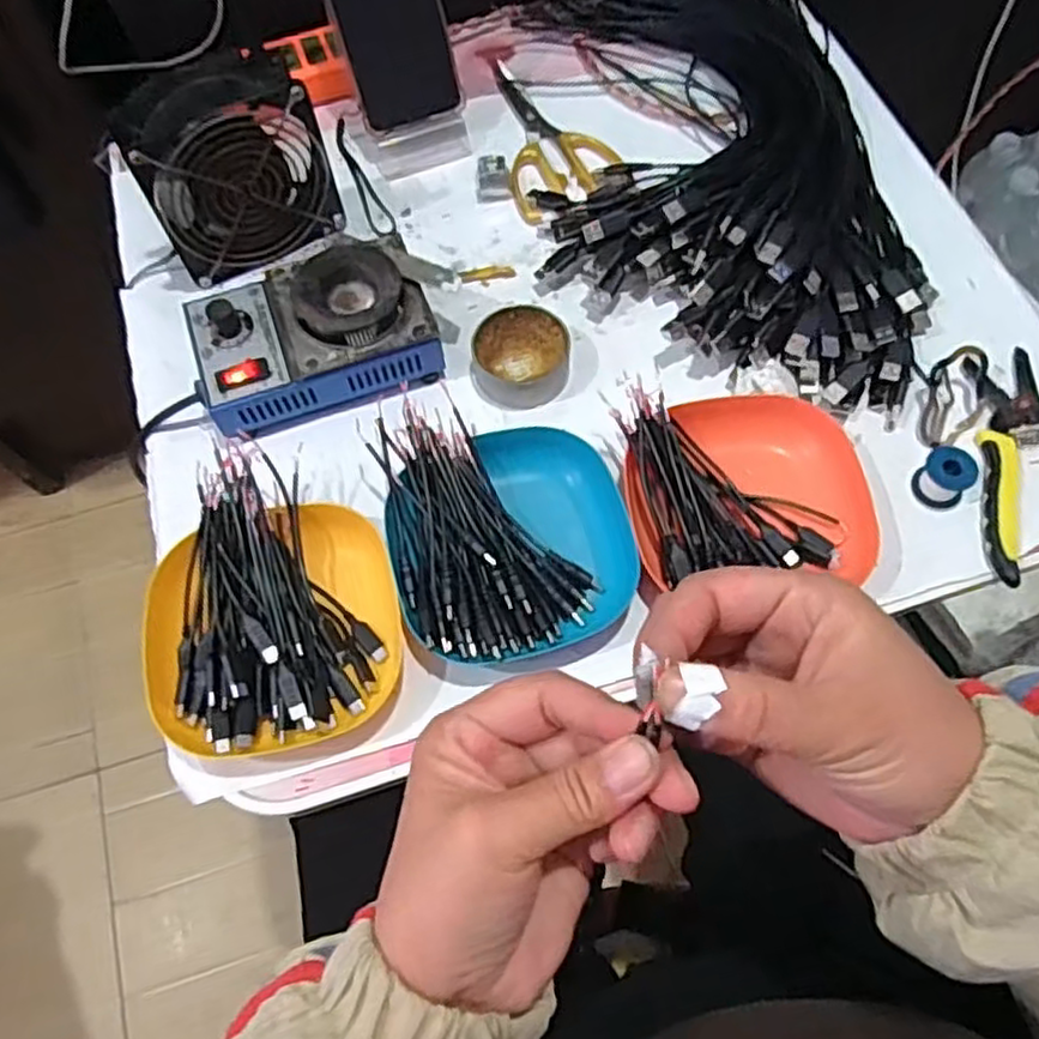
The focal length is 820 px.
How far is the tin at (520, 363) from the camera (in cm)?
54.8
